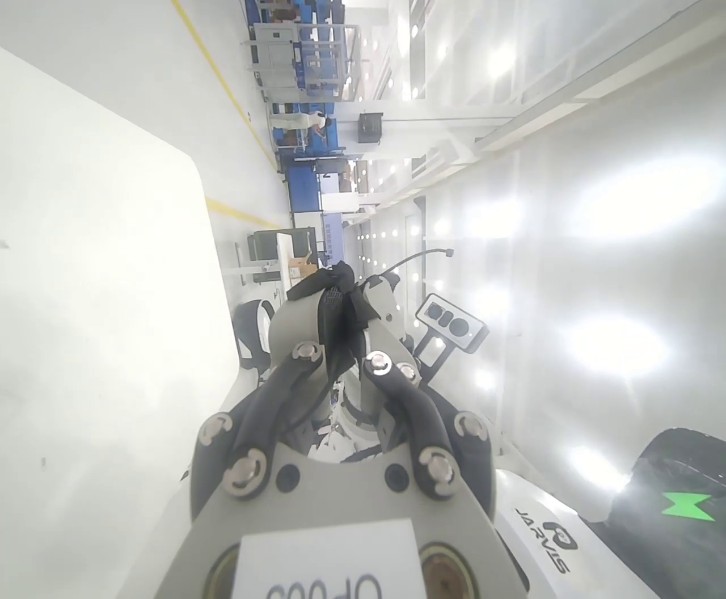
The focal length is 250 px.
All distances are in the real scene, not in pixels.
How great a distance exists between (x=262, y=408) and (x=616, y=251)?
192.39 inches

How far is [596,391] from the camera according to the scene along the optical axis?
11.954 feet

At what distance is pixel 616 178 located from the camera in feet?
10.867

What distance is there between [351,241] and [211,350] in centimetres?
653.9

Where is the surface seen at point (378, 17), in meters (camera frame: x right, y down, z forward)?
(0.571, -5.539, 5.005)

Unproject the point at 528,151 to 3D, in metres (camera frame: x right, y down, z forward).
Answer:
(3.078, -2.509, 4.345)

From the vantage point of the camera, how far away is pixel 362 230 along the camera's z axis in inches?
273.22

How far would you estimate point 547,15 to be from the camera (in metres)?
3.545

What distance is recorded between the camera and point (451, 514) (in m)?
0.055

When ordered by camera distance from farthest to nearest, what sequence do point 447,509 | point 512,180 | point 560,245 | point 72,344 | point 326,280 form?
point 512,180
point 560,245
point 72,344
point 326,280
point 447,509

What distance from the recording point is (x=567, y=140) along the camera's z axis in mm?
3807

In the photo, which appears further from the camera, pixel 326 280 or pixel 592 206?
pixel 592 206

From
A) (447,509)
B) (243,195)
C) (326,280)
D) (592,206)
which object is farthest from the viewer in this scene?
(592,206)

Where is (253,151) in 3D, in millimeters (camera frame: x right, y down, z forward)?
(-1452, -2218, 3826)

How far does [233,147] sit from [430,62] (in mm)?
4983

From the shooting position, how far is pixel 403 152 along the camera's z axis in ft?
18.038

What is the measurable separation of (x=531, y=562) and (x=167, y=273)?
2.236 feet

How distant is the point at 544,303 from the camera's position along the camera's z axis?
164.81 inches

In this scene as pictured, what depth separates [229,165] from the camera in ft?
9.284

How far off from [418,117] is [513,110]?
162.7 cm

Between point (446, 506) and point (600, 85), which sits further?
point (600, 85)

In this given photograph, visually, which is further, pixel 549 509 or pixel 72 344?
pixel 549 509

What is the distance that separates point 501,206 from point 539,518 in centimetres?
556.9
